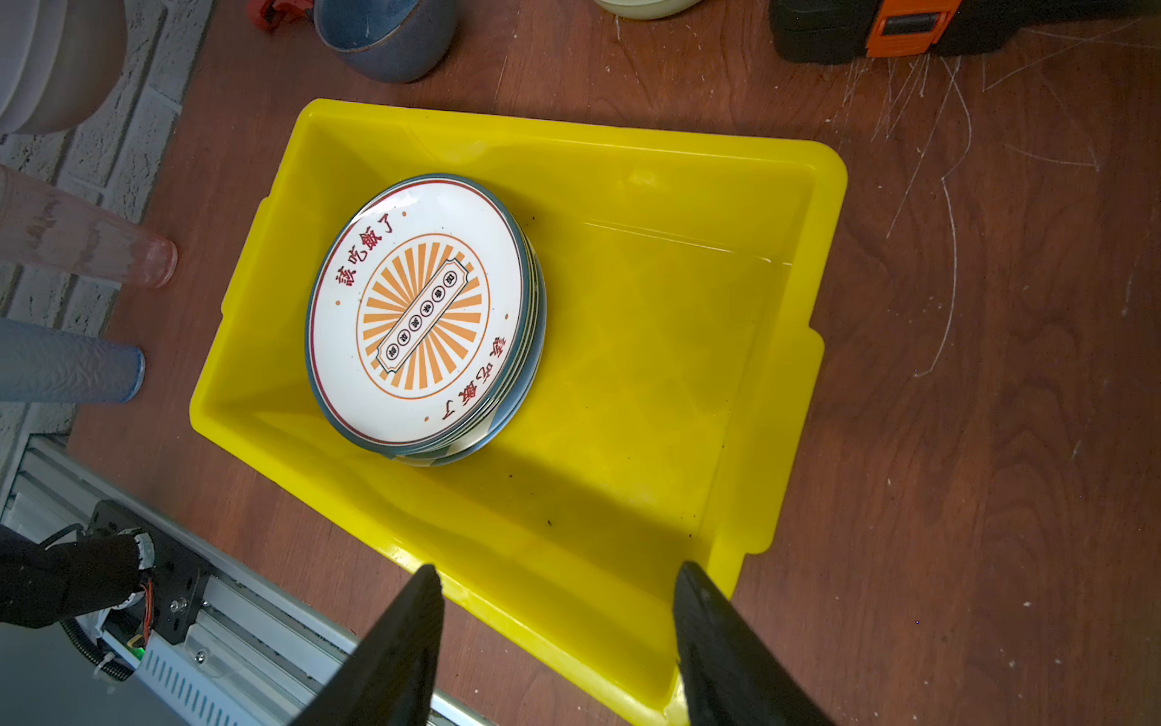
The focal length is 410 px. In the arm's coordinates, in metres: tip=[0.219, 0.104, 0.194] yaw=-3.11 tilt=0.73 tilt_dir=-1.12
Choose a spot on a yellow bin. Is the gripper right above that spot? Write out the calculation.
Yellow bin: pixel (630, 477)
Spot straight below the gripper: (650, 491)
Offset right in the picture ~ -0.012 m
Offset up in the picture ~ 0.008 m
Picture right, in the arm's axes = (cos(yaw), sin(yaw)) = (cos(-3.11), sin(-3.11)) = (-1.000, -0.032)
Picture up, in the arm's axes = (-sin(yaw), cos(yaw)) = (0.032, -1.000)
Move = offset right * picture right + offset up * picture up = -0.012 * (-1.000, -0.032) + 0.008 * (0.032, -1.000) = (0.012, -0.008) m
Target = tip + move = (0.219, 0.104) + (0.012, -0.008) = (0.231, 0.096) m
Length of the move = sqrt(0.012**2 + (-0.008)**2) = 0.014 m
Lined up (within 0.02 m)? 0.014 < 0.02, so yes
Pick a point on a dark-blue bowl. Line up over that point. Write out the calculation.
Dark-blue bowl: pixel (389, 39)
Spot straight below the gripper: (650, 491)
Offset right in the picture ~ -0.193 m
Offset up in the picture ~ 0.345 m
Picture right, in the arm's axes = (cos(yaw), sin(yaw)) = (cos(-3.11), sin(-3.11)) = (-1.000, -0.032)
Picture up, in the arm's axes = (-sin(yaw), cos(yaw)) = (0.032, -1.000)
Move = offset right * picture right + offset up * picture up = -0.193 * (-1.000, -0.032) + 0.345 * (0.032, -1.000) = (0.204, -0.339) m
Target = tip + move = (0.219, 0.104) + (0.204, -0.339) = (0.423, -0.235) m
Length of the move = sqrt(0.204**2 + (-0.339)**2) = 0.396 m
Lined up before moving (within 0.02 m)? 0.396 >= 0.02, so no
